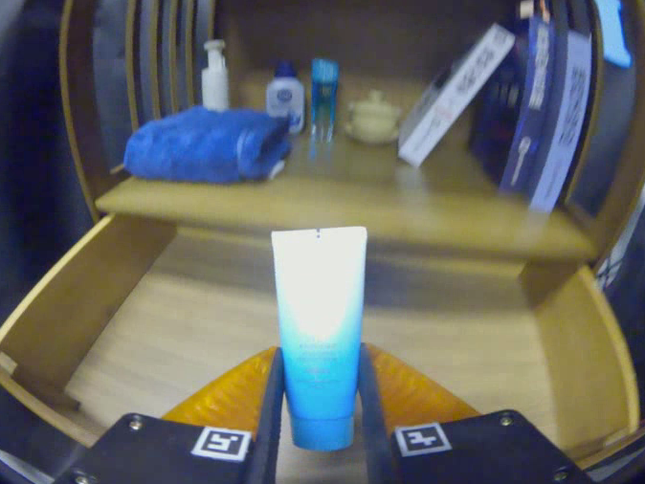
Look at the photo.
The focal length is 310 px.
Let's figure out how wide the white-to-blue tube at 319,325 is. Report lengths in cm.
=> To fit around the white-to-blue tube at 319,325, the fingers should spread 3.4 cm.
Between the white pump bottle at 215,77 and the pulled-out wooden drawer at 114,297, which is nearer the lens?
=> From the camera's viewpoint, the closer of the pulled-out wooden drawer at 114,297 and the white pump bottle at 215,77 is the pulled-out wooden drawer.
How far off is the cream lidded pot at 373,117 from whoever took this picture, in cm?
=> The cream lidded pot at 373,117 has a depth from the camera of 39.6 cm.
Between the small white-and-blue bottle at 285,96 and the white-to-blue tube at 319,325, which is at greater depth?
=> Measured from the camera, the farther of the small white-and-blue bottle at 285,96 and the white-to-blue tube at 319,325 is the small white-and-blue bottle.
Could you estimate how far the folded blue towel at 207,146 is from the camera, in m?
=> Seen from the camera, the folded blue towel at 207,146 lies at a depth of 0.259 m.
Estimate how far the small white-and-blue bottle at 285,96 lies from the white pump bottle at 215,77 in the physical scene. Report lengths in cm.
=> A string stretched from the white pump bottle at 215,77 to the small white-and-blue bottle at 285,96 would measure 11.2 cm.
